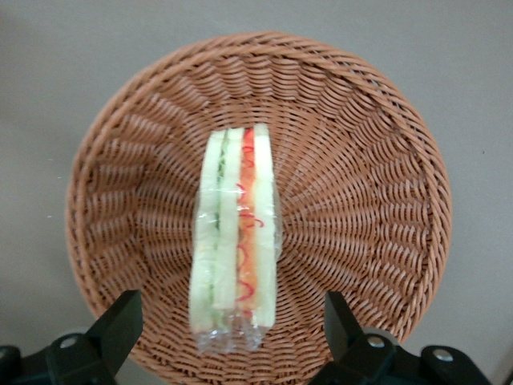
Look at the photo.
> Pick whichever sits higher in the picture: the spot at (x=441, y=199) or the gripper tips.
the spot at (x=441, y=199)
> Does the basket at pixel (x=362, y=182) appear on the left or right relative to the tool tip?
right
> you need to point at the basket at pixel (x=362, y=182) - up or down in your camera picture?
up
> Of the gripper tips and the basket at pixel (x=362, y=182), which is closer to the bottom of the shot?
the gripper tips
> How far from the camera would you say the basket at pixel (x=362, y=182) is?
0.272 m
